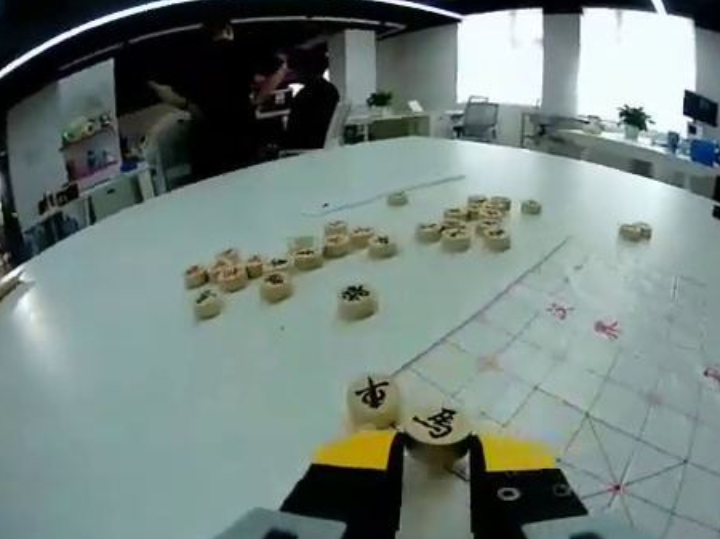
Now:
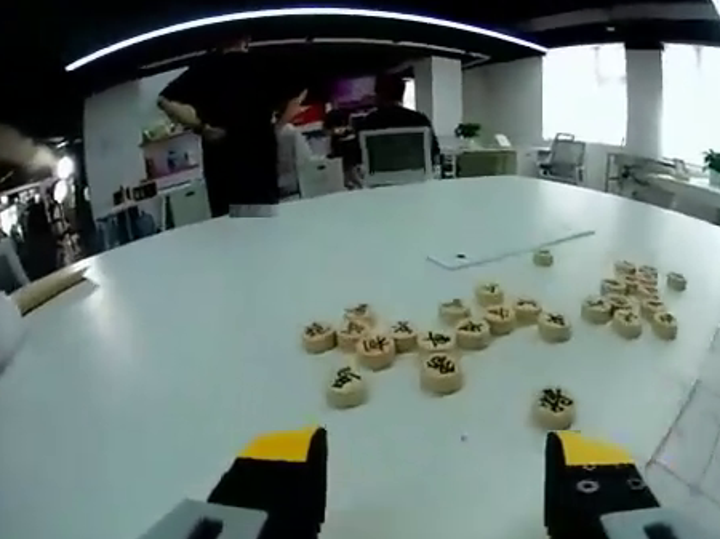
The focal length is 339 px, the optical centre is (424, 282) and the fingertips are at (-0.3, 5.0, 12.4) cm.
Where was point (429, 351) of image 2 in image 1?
[269, 272]
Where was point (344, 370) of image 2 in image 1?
[206, 291]
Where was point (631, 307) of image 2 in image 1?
[464, 227]
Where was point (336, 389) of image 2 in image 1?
[198, 304]
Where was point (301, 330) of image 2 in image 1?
[185, 275]
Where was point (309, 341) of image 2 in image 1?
[188, 279]
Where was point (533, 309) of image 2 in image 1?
[366, 234]
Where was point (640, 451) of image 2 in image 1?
[433, 334]
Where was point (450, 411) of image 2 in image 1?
[283, 315]
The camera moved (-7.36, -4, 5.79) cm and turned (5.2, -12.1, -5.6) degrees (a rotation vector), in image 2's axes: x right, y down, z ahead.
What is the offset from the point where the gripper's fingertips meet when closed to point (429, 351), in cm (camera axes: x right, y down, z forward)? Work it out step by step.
Match in image 1: (269, 272)
Lens distortion: too large to triangulate
Estimated depth ≈ 22.3 cm
Right of the camera ≈ 0.3 cm
Down from the camera ≈ 4.7 cm
Offset = (right, down, depth) - fingertips = (0.3, 4.7, 22.3) - (-0.3, 5.0, 12.4) = (0.6, -0.3, 9.9) cm
Between the fingers? no
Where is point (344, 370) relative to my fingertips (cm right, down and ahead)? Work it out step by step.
Match in image 1: (206, 291)
Lens distortion: too large to triangulate
Estimated depth ≈ 20.3 cm
Right of the camera ≈ -5.0 cm
Down from the camera ≈ 5.5 cm
Offset = (right, down, depth) - fingertips = (-5.0, 5.5, 20.3) - (-0.3, 5.0, 12.4) = (-4.7, 0.5, 7.9) cm
Between the fingers? no
